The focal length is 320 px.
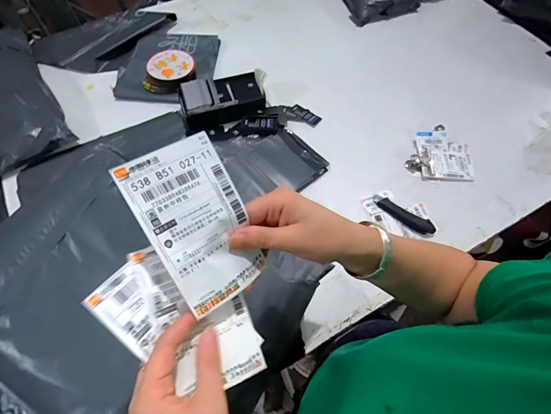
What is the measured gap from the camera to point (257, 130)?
81.6cm

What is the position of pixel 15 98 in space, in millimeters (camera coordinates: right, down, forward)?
(-647, -270, 792)

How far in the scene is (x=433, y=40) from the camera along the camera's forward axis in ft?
3.658

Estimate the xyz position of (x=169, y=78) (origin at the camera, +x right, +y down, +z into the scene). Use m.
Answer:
(-0.288, -0.347, 0.865)

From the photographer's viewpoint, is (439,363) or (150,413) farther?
(439,363)

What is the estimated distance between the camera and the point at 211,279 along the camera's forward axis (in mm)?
250

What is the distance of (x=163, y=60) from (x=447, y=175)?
0.810m

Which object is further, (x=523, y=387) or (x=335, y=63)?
(x=335, y=63)

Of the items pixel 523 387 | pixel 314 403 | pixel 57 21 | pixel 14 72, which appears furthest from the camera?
pixel 57 21

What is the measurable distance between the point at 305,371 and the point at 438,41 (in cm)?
130.4

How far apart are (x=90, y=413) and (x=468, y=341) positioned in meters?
0.392

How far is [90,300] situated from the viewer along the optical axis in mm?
241

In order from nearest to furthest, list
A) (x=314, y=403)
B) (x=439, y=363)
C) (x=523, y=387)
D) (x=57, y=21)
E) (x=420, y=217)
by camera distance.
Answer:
(x=523, y=387) < (x=439, y=363) < (x=314, y=403) < (x=420, y=217) < (x=57, y=21)

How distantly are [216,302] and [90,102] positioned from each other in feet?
2.826

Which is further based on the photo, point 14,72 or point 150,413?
point 14,72

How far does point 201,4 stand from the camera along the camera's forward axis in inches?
42.01

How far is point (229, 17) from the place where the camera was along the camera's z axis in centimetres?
104.7

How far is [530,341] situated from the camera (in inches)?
8.73

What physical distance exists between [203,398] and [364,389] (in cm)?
13.3

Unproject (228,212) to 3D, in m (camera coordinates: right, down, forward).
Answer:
(-0.038, 0.004, 0.255)

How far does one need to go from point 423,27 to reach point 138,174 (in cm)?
122.7

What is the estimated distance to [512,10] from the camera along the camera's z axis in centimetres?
104.3

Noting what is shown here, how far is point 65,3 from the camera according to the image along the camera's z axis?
1.076 metres
